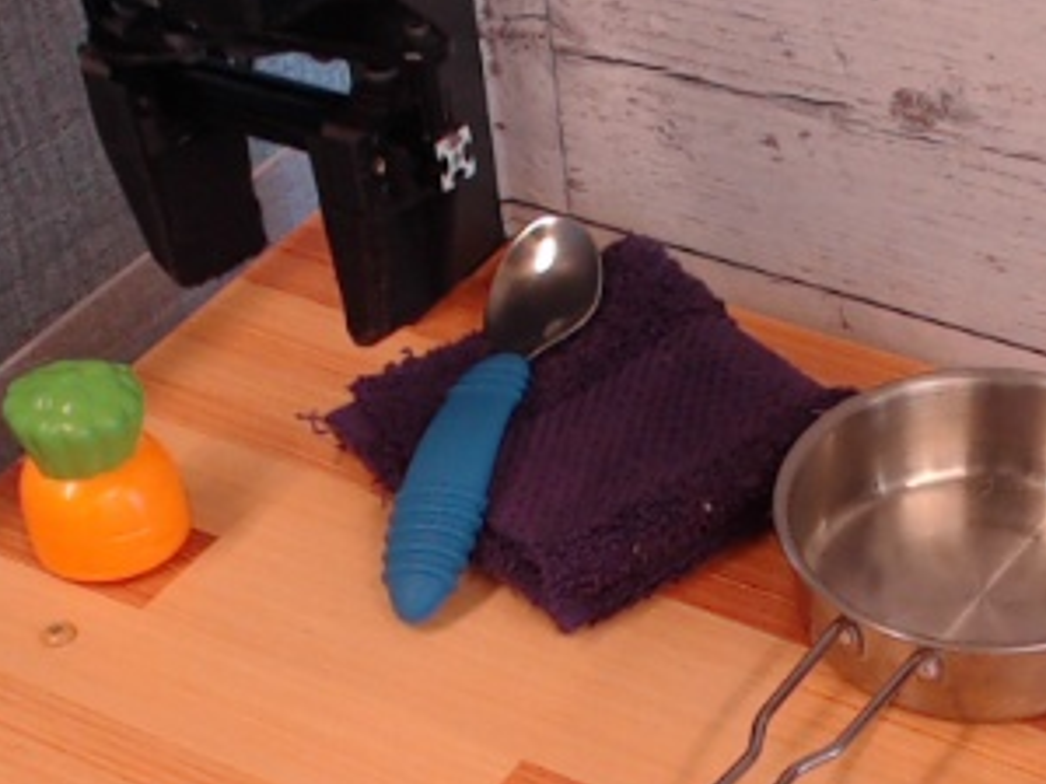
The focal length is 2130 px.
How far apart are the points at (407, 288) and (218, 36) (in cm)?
6.2
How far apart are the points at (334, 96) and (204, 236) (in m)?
0.059
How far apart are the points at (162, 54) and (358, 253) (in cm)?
7.0
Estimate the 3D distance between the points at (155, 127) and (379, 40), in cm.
7.2
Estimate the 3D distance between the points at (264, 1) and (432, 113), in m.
0.039
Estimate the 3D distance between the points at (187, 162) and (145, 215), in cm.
1.5
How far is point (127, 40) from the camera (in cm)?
44.4
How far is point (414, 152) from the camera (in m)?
0.416
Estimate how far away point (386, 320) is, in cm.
44.0
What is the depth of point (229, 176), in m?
0.473
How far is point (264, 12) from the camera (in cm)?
41.3
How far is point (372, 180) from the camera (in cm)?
41.6
